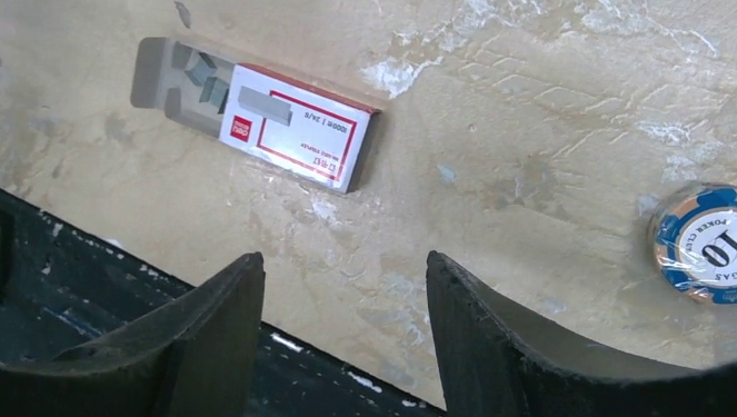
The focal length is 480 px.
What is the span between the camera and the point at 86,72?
26.1 cm

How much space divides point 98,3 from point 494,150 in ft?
0.716

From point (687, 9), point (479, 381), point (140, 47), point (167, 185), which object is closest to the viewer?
point (479, 381)

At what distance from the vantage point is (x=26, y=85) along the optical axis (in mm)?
278

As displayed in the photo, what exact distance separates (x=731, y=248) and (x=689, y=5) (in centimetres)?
8.3

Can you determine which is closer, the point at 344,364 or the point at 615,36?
the point at 615,36

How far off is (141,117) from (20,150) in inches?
4.17

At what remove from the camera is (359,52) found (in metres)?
0.207

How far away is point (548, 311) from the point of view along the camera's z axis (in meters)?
0.205

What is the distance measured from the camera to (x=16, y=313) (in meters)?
0.323

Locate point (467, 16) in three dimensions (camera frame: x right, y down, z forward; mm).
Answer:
(38, -75, 190)

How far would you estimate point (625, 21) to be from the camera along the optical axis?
17.3cm

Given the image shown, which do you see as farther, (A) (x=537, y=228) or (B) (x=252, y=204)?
(B) (x=252, y=204)

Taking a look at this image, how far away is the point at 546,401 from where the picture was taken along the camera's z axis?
2.59 inches

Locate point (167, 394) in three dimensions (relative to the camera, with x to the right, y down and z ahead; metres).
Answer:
(-0.031, 0.029, 0.073)

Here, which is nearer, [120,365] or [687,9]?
[120,365]

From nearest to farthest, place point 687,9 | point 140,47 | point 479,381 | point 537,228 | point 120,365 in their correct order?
1. point 120,365
2. point 479,381
3. point 687,9
4. point 537,228
5. point 140,47

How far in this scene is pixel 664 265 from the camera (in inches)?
6.73

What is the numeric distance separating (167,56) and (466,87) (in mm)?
142

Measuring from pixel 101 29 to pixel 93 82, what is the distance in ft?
0.097

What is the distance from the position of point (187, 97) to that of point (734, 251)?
23.1cm

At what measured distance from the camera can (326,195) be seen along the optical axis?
22.8 centimetres

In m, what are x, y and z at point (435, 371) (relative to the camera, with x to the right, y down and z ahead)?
(0.031, 0.077, 0.229)
